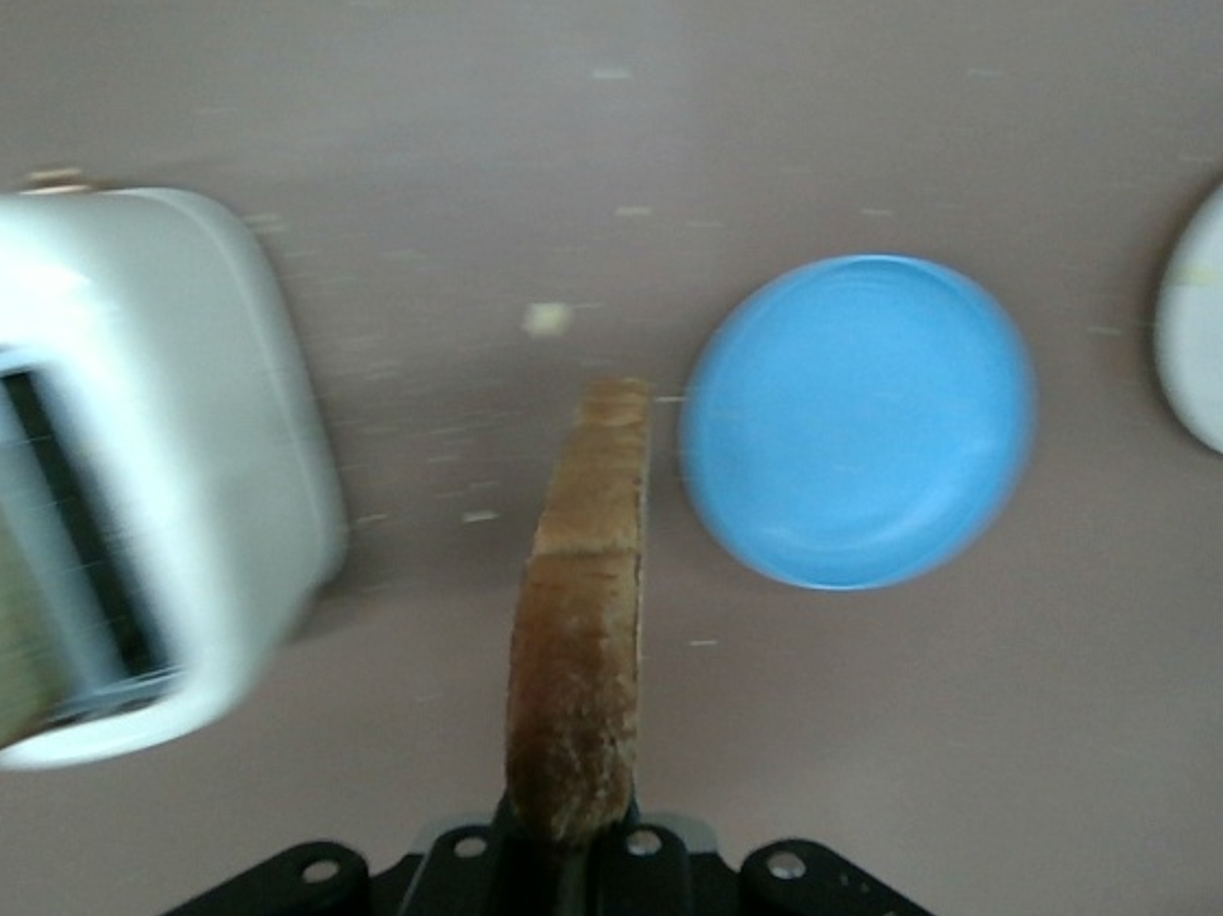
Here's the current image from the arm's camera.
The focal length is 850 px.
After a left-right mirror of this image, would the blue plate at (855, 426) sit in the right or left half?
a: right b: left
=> b
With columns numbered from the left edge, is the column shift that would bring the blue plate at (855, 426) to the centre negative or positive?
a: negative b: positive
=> a
